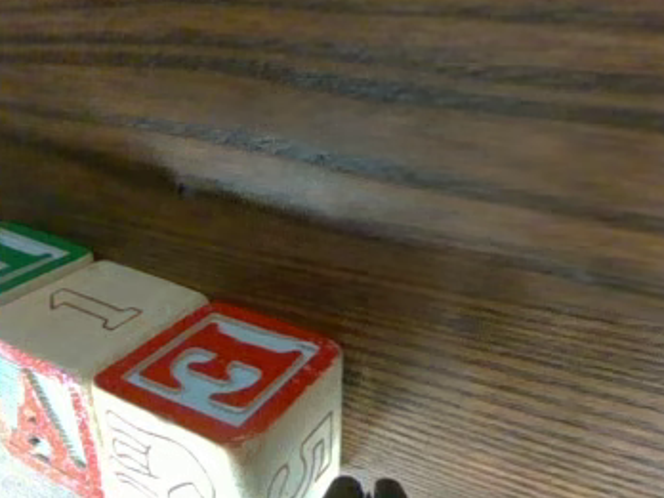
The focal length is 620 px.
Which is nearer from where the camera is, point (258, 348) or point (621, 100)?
point (621, 100)

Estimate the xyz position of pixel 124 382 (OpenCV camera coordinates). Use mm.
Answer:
(-32, 21, 96)

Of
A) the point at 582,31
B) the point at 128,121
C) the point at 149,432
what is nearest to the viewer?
the point at 582,31

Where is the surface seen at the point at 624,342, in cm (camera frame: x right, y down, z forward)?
(3.9, 1.3, 8.0)

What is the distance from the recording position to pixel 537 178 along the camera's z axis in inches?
3.11

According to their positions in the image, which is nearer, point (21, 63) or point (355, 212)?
point (355, 212)

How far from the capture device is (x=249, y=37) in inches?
3.71

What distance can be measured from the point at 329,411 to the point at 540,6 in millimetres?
68

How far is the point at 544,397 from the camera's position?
90mm

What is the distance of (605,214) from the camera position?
76 mm

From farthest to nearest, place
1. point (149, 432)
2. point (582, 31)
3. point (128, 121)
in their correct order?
point (128, 121)
point (149, 432)
point (582, 31)

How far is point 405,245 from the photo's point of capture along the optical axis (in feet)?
0.304

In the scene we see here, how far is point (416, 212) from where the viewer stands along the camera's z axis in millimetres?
90

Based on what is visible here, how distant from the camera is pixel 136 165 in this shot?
117mm

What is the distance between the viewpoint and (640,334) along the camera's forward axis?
0.079m

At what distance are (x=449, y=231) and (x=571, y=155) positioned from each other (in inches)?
0.79

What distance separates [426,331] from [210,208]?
44 mm

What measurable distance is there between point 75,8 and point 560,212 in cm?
8.8

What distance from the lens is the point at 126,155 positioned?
0.384ft

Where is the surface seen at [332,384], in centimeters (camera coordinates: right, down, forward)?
(0.0, 2.3, 10.3)

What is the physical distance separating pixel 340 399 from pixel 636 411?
0.155 ft

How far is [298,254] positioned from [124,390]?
0.034m

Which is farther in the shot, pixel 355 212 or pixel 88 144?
pixel 88 144
